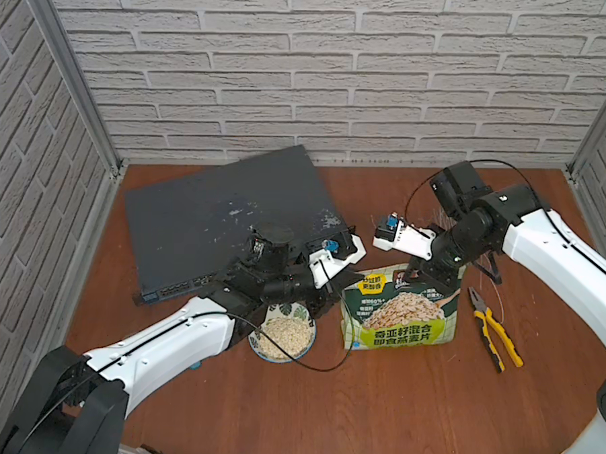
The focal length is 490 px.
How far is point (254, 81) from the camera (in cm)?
108.4
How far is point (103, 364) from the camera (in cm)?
46.7
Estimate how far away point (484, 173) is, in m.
1.227
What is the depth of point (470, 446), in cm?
82.2
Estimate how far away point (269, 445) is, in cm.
82.1
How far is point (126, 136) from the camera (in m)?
1.208
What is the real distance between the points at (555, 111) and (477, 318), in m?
0.542
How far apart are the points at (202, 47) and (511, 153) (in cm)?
79.8
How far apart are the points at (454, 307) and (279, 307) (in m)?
0.322
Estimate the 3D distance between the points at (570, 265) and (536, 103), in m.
0.712
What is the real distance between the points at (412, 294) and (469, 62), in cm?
53.2
